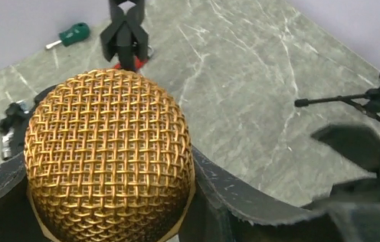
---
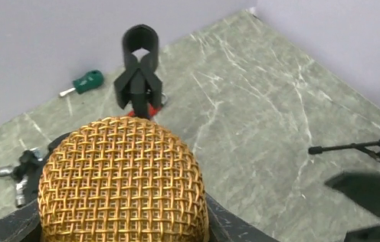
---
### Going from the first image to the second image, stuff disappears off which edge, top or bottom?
Bottom

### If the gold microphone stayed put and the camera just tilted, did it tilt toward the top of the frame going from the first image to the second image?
Yes

